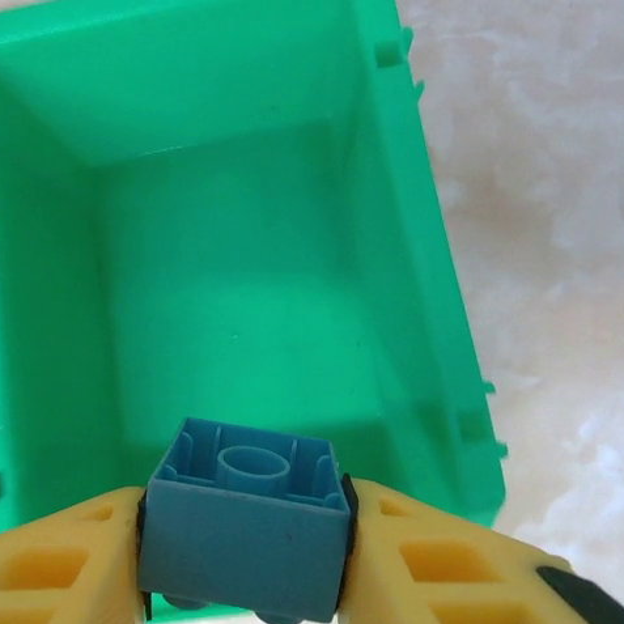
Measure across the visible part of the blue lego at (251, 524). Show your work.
Physical size ≈ 3.0 cm
Opposite edges: (143, 506), (347, 540)
Apparent size = √((347 - 143)² + (540 - 506)²) = 207 px
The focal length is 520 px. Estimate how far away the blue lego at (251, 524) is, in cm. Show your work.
Distance = focal length × physical size / apparent size = 520 × 3.0 / 207 = 7.5 cm
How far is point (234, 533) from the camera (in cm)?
7.6
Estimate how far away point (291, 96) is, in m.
0.179
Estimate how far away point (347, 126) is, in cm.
17.1
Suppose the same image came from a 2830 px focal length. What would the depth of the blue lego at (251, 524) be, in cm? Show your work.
Distance = focal length × physical size / apparent size = 2830 × 3.0 / 207 = 41.0 cm
